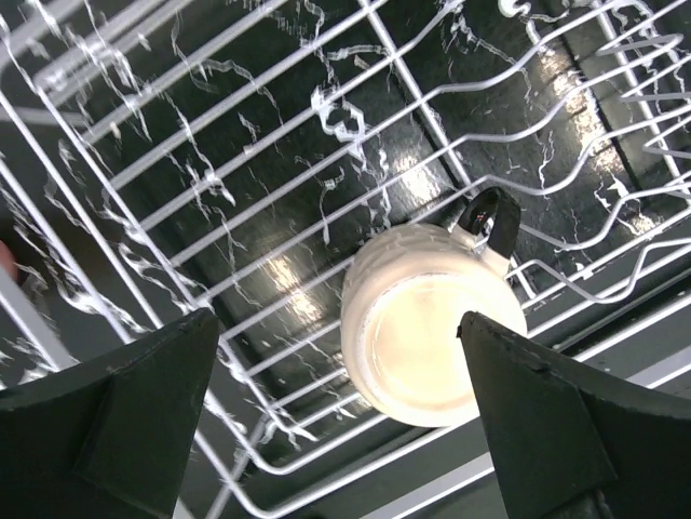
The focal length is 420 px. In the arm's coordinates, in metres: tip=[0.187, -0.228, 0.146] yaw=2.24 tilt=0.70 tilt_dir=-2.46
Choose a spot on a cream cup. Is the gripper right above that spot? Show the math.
Cream cup: at (431, 324)
Going straight down, the gripper lands at: (344, 290)
Offset right in the image: about 0.038 m
Offset up in the image: about -0.012 m
Image right, in the arm's axes = (cos(yaw), sin(yaw)) = (cos(2.24), sin(2.24)) = (-0.620, 0.784)
Image up, in the arm's axes = (-sin(yaw), cos(yaw)) = (-0.784, -0.620)
Move = offset right * image right + offset up * image up = 0.038 * (-0.620, 0.784) + (-0.012) * (-0.784, -0.620) = (-0.014, 0.037) m
New position = tip + move = (0.187, -0.228) + (-0.014, 0.037) = (0.173, -0.191) m
Distance to move = sqrt((-0.014)^2 + 0.037^2) = 0.040 m
Lined up (within 0.02 m)? 0.040 >= 0.02, so no
